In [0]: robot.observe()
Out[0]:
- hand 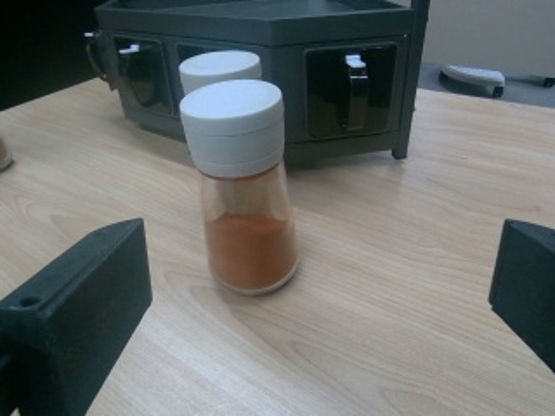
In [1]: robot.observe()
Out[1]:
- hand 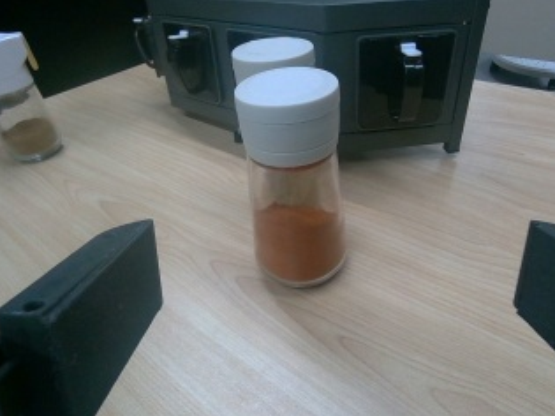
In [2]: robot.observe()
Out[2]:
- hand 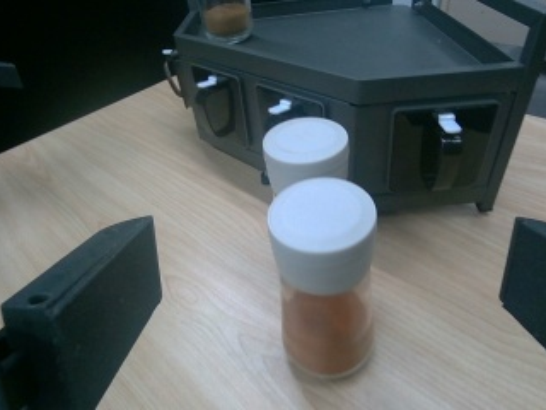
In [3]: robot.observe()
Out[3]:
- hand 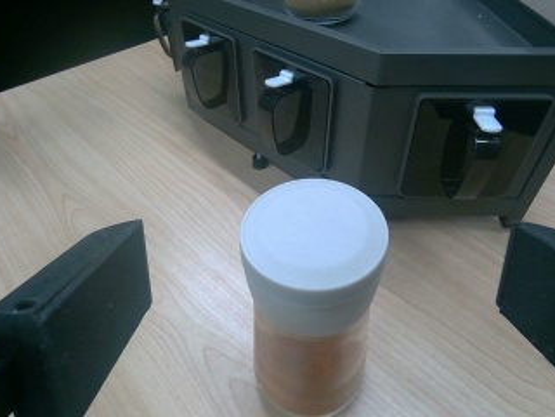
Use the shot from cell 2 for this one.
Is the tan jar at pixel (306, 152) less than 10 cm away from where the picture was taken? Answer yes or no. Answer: No.
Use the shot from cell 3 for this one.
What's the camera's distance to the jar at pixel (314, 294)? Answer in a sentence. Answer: The jar at pixel (314, 294) sits 14.2 cm from the camera.
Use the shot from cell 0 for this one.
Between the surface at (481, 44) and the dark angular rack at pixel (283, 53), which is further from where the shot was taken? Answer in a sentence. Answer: Looking at the dark angular rack at pixel (283, 53) and the surface at (481, 44), the one further back is the surface at (481, 44).
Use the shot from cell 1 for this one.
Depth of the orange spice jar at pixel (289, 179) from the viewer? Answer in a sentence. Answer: In camera coordinates, the orange spice jar at pixel (289, 179) has a depth of 23.5 cm.
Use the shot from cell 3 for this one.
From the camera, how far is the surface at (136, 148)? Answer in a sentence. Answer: Seen from the camera, the surface at (136, 148) lies at a depth of 46.5 cm.
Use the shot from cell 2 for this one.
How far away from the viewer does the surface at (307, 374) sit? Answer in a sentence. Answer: The scene depth at the surface at (307, 374) is 29.1 cm.
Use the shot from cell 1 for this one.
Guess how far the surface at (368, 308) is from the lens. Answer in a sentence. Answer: Along the camera's viewing axis, the surface at (368, 308) is 27.3 cm out.
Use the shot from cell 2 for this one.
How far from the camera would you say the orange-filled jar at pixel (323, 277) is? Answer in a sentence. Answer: Along the camera's viewing axis, the orange-filled jar at pixel (323, 277) is 20.3 cm out.
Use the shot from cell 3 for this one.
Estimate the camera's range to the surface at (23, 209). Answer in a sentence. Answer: The camera sees the surface at (23, 209) at a depth of 39.7 cm.
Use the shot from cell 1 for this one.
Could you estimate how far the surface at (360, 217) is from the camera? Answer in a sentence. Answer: The estimated depth of the surface at (360, 217) from the camera is 35.6 cm.
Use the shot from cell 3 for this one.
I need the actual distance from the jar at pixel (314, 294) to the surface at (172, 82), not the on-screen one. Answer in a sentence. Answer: A string stretched from the jar at pixel (314, 294) to the surface at (172, 82) would measure 52.8 cm.
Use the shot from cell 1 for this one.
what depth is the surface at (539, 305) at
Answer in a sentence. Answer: The distance from the camera to the surface at (539, 305) is 8.7 cm.
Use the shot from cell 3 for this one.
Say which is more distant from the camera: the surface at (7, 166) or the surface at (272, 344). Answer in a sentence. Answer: Seen from the camera, of the surface at (7, 166) and the surface at (272, 344) the further one is the surface at (7, 166).
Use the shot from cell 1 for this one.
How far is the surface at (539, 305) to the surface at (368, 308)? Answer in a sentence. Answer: A straight line from the surface at (539, 305) to the surface at (368, 308) would be 19.3 cm long.
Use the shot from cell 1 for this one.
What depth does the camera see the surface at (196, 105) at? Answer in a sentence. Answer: The camera sees the surface at (196, 105) at a depth of 52.2 cm.
